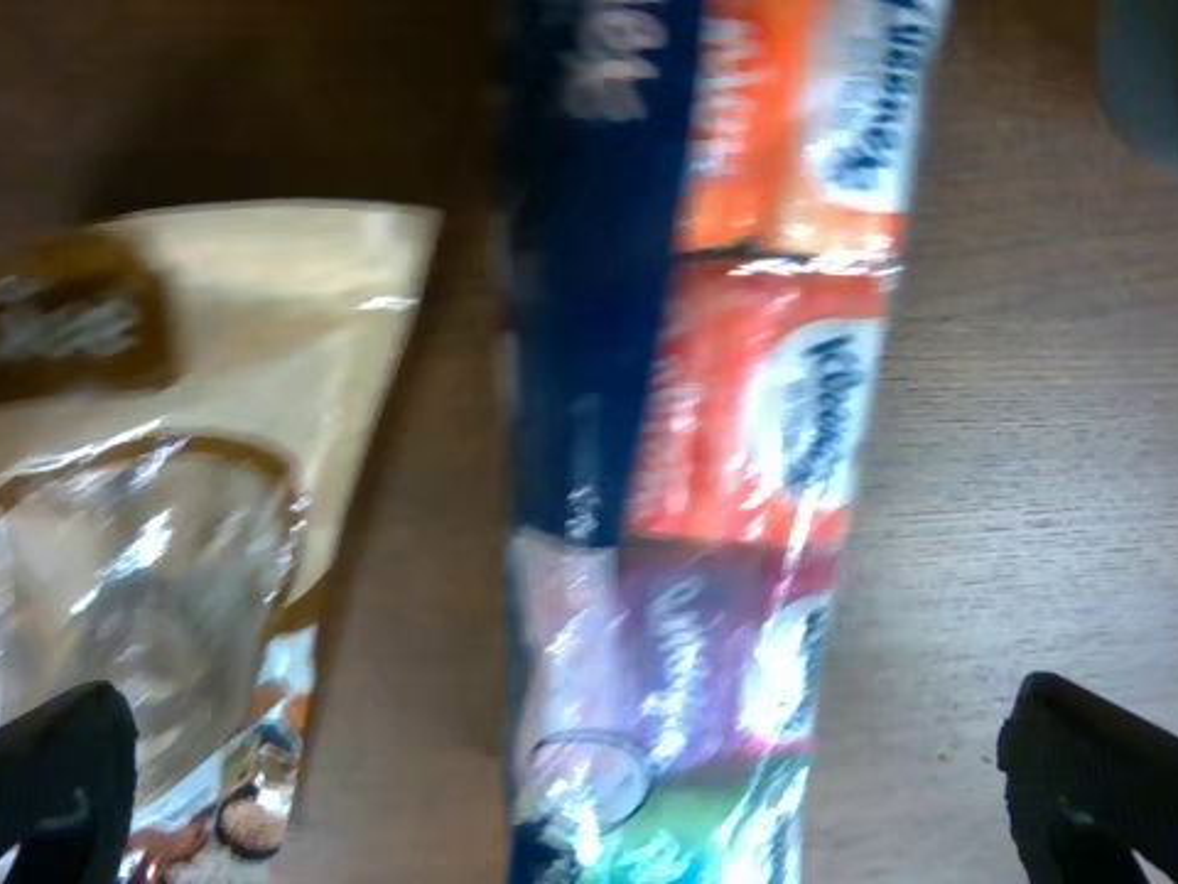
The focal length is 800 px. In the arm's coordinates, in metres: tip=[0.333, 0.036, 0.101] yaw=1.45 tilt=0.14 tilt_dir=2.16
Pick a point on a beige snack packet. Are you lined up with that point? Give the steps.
Beige snack packet: at (99, 406)
Going straight down, the gripper lands at: (570, 520)
Offset right in the image: about -0.082 m
Offset up in the image: about 0.021 m
Image right, in the arm's axes = (cos(yaw), sin(yaw)) = (cos(1.45), sin(1.45)) = (0.121, 0.993)
Image up, in the arm's axes = (-sin(yaw), cos(yaw)) = (-0.993, 0.121)
Move = offset right * image right + offset up * image up = -0.082 * (0.121, 0.993) + 0.021 * (-0.993, 0.121) = (-0.031, -0.079) m
New position = tip + move = (0.333, 0.036) + (-0.031, -0.079) = (0.302, -0.043) m
Distance to move = sqrt((-0.031)^2 + (-0.079)^2) = 0.085 m
Lined up (within 0.02 m)? 0.085 >= 0.02, so no
